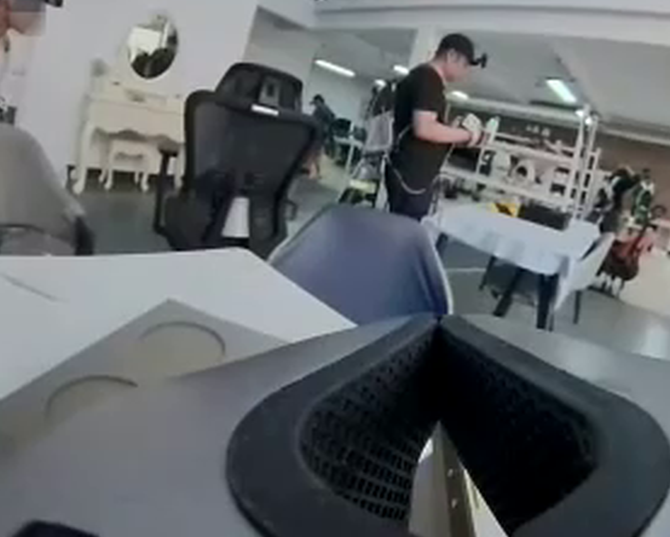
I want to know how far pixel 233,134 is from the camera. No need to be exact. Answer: Around 4 feet.
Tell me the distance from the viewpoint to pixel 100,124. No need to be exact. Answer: It's roughly 9 feet from the lens.
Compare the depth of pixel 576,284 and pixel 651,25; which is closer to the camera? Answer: Pixel 576,284 sits closer.
